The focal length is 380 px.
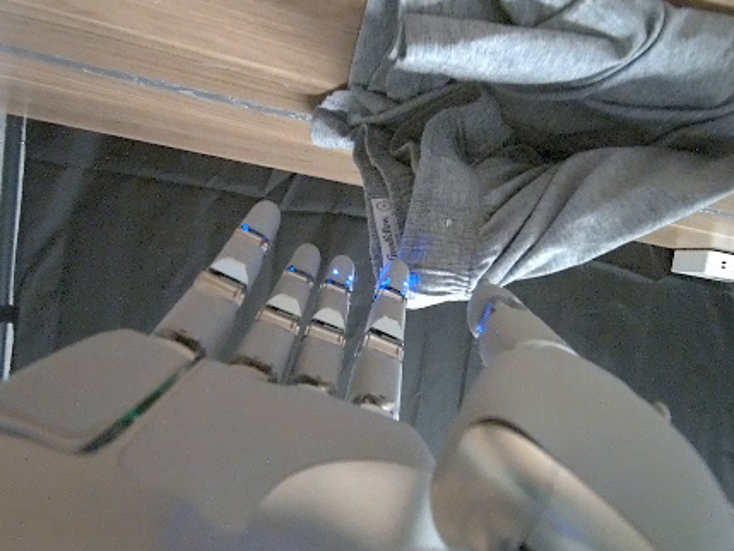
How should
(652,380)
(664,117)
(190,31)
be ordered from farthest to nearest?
(652,380) > (190,31) > (664,117)

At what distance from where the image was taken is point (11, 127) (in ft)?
1.76

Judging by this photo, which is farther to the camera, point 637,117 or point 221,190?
point 221,190

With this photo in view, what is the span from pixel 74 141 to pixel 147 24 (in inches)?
16.52

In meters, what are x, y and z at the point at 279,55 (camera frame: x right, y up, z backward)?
(-0.062, 0.142, -0.269)

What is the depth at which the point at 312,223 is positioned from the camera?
0.64 m

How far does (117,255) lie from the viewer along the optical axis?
1.876ft

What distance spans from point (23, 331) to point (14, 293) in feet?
0.18

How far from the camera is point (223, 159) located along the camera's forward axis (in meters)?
0.60

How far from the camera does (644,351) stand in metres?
0.81

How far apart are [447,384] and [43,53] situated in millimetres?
677

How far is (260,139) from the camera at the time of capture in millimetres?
467

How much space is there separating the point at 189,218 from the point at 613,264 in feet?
2.64

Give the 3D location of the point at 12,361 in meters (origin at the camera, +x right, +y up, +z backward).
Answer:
(-0.542, -0.122, -0.544)

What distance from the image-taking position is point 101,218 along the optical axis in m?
0.57

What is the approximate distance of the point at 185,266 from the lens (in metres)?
0.59

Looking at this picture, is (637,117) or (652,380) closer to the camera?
(637,117)
